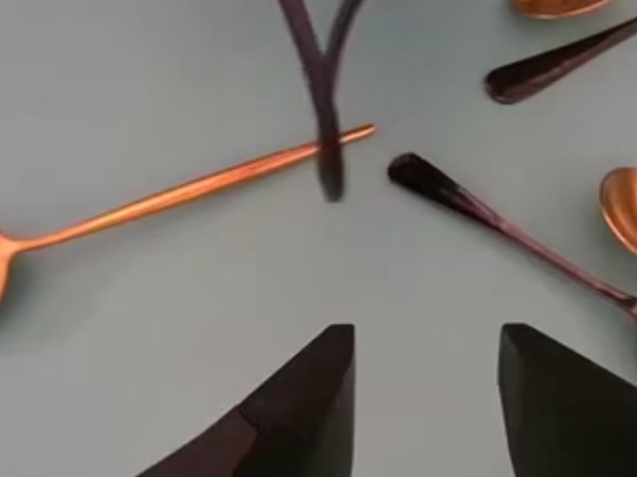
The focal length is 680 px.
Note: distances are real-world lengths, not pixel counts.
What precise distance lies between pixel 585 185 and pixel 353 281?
107mm

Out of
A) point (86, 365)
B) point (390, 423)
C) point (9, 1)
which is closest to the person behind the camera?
point (390, 423)

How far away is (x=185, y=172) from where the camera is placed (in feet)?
0.99

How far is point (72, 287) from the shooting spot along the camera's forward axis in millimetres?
283

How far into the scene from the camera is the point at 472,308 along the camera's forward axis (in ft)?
0.86

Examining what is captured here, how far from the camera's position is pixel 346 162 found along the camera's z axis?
29.6 centimetres

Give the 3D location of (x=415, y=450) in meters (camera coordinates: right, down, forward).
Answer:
(0.035, 0.077, 0.243)

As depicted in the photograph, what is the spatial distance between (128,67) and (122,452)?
0.18m

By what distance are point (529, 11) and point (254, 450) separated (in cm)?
30.2

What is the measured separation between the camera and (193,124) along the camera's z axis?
31.2cm

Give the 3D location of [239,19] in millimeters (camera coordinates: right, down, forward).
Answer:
(-38, -108, 336)

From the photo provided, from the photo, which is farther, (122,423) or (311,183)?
(311,183)

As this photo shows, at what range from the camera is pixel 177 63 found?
1.075ft

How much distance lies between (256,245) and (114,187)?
0.07m

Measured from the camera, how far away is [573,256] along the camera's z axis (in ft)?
0.88

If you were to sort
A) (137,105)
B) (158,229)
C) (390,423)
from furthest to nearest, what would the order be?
(137,105), (158,229), (390,423)

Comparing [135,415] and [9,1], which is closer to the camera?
[135,415]

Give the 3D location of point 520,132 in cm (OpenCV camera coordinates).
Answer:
(9.0, -4.7, 29.4)

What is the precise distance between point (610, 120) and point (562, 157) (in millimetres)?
30

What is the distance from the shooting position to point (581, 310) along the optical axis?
25.8 cm

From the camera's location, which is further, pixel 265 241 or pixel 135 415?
pixel 265 241

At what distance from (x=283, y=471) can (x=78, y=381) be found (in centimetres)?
22.6

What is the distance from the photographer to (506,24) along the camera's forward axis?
0.32 meters
